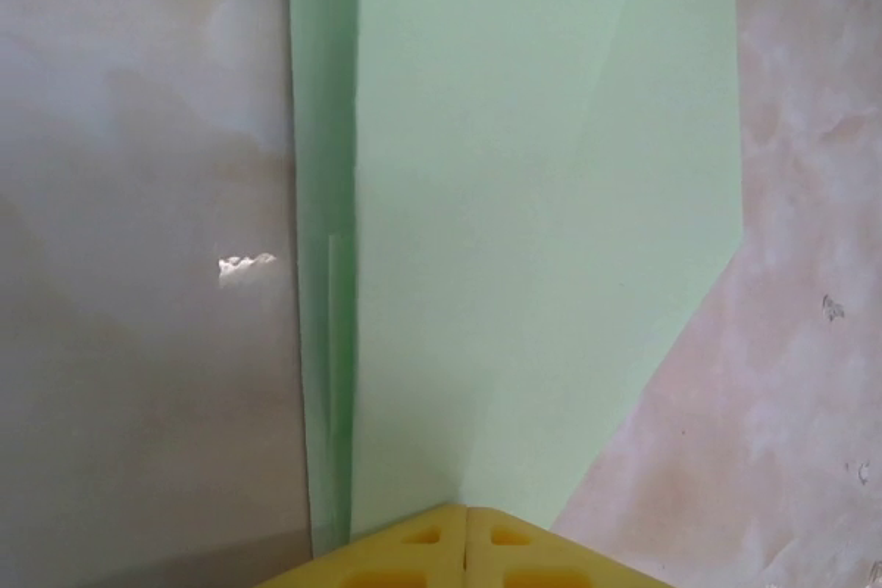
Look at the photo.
How far is the pale green sheet at x=550, y=171 from where the fingertips are?
2.5in.
